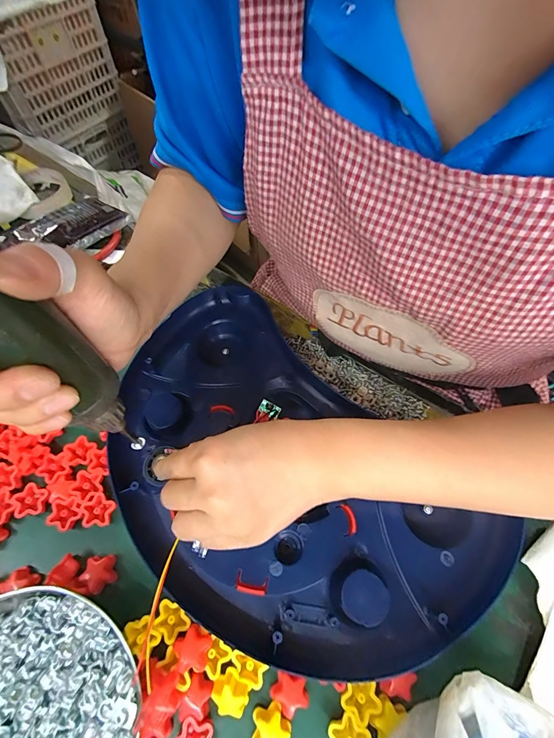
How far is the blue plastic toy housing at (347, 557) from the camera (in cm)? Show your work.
Opposite edges: (127, 369), (451, 645)
Real span ≈ 35.9 cm
Span in the image = sqrt((451 - 127)^2 + (645 - 369)^2) = 426 px
Focal length ≈ 330 px
Depth = focal length * real span / span in the image = 330 * 35.9 / 426 = 27.8 cm
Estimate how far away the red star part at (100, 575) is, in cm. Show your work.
Opposite edges: (96, 555), (96, 595)
Real span ≈ 3.1 cm
Span in the image = 595 - 555 = 40 px
Depth = focal length * real span / span in the image = 330 * 3.1 / 40 = 25.6 cm
